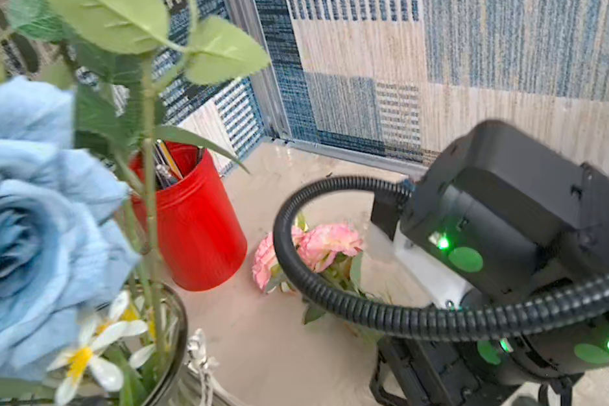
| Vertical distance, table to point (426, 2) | 20.5 cm. |
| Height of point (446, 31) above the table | 17.0 cm. |
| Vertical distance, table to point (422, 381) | 13.2 cm. |
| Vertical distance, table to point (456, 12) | 19.4 cm. |
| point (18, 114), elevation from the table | 35.5 cm. |
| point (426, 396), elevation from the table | 12.6 cm. |
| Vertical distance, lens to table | 40.2 cm. |
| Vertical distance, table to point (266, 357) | 0.0 cm. |
